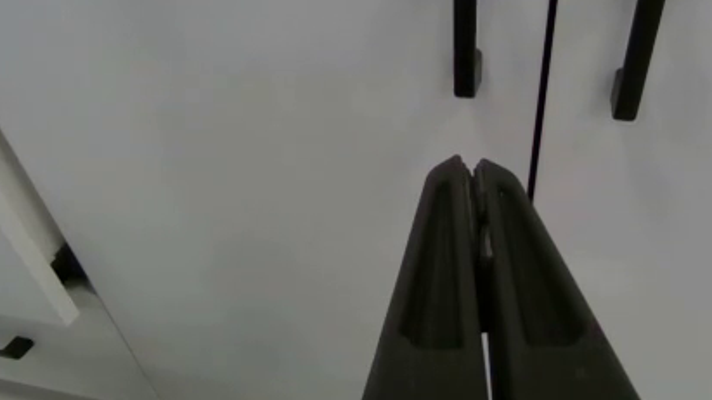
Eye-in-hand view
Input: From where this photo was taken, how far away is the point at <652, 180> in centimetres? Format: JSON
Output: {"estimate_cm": 26.9}
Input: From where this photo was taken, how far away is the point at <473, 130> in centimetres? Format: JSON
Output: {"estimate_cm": 28.7}
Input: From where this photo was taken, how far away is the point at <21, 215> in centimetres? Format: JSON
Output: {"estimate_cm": 48.4}
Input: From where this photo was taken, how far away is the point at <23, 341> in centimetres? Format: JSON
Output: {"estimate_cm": 67.7}
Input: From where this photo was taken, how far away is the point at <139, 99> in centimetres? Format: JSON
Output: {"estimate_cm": 35.1}
